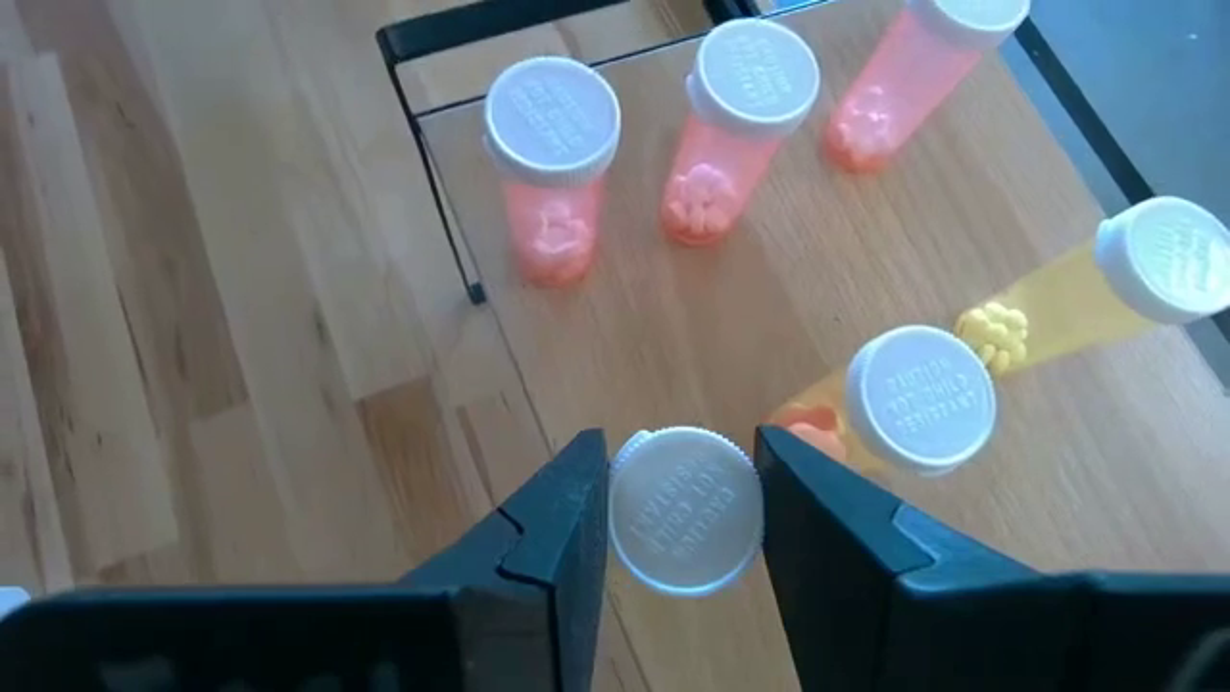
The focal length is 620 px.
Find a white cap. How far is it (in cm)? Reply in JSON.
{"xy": [552, 104], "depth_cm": 12.3}
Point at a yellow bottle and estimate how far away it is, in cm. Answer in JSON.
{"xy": [1138, 279], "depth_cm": 12.6}
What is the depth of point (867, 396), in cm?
11.2
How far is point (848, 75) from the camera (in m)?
0.216
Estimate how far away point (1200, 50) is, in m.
1.628
